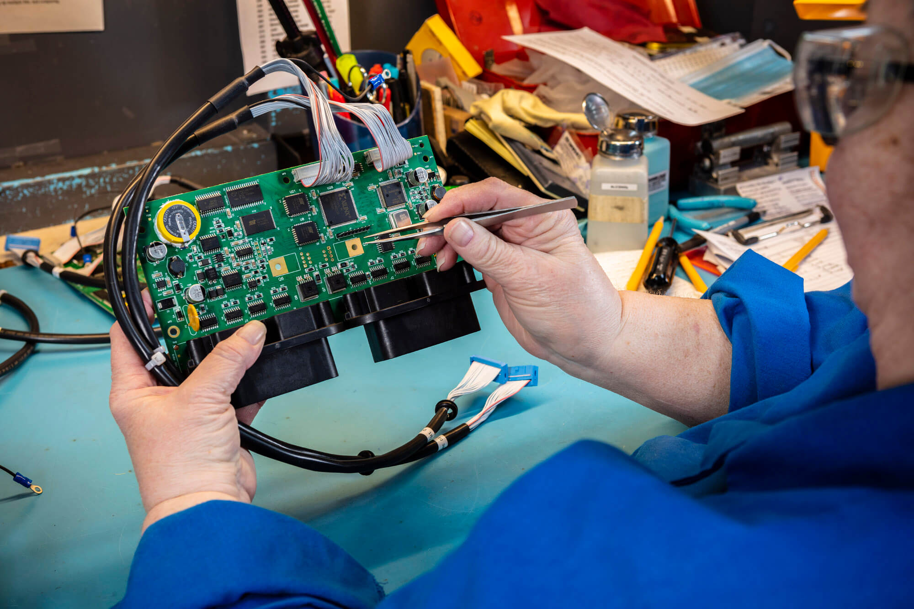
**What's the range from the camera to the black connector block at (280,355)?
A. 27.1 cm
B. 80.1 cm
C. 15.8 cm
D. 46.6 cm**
D

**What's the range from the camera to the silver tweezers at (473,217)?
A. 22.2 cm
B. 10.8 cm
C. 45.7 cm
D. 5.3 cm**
C

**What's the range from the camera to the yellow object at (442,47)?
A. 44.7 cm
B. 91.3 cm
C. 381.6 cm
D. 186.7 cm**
B

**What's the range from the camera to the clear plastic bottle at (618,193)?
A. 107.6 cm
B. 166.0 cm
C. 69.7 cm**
C

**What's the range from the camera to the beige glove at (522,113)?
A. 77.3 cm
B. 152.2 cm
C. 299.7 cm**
A

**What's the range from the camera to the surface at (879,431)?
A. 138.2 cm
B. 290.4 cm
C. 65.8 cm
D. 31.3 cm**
D

